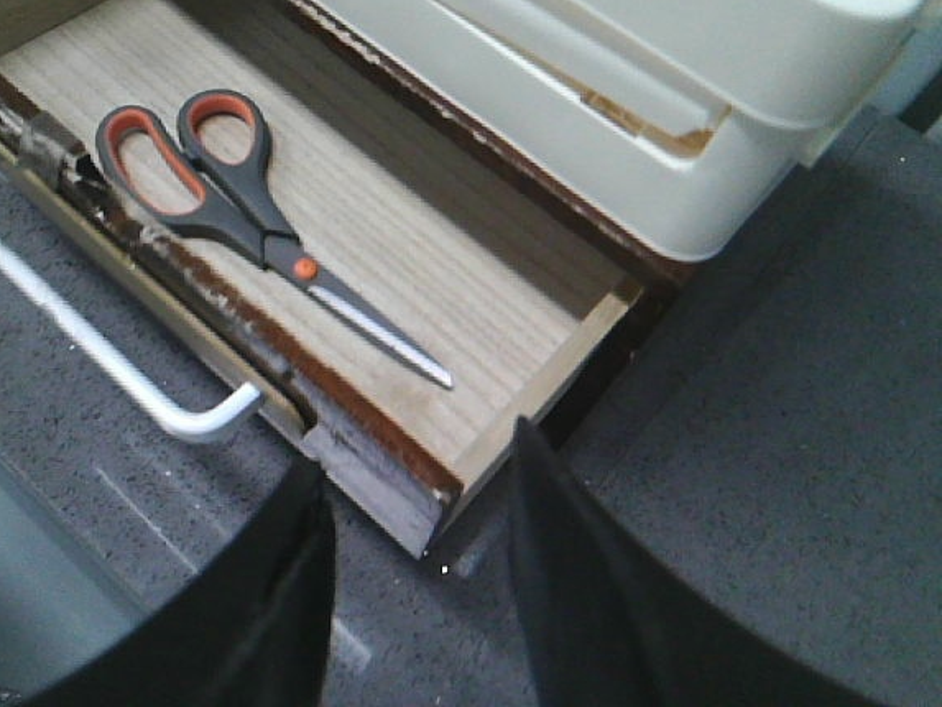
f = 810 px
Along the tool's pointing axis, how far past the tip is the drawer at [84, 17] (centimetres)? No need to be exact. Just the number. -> 33
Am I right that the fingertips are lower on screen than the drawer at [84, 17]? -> yes
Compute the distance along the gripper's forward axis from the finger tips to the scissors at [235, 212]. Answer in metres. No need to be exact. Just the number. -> 0.24
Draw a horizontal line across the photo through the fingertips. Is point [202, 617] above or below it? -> below
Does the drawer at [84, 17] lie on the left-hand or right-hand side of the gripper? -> left
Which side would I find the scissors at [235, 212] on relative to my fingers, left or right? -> left
